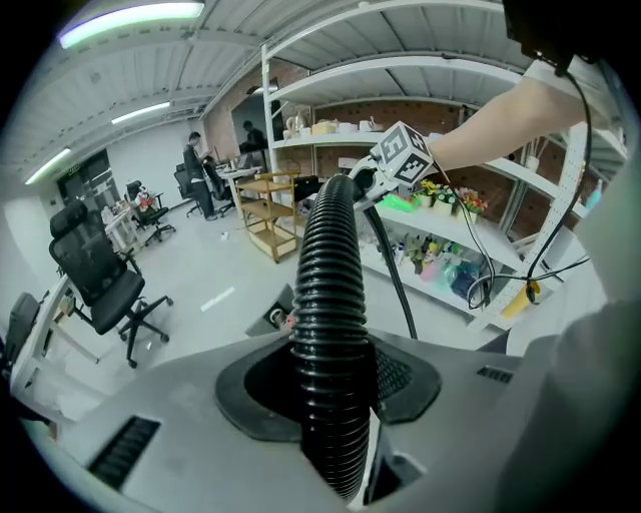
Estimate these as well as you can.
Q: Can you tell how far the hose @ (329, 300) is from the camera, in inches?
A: 3
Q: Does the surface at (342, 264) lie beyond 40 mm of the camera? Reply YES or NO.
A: YES
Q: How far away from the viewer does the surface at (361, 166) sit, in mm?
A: 309
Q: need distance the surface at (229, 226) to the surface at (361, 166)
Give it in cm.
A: 238
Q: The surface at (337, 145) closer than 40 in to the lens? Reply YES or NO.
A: NO
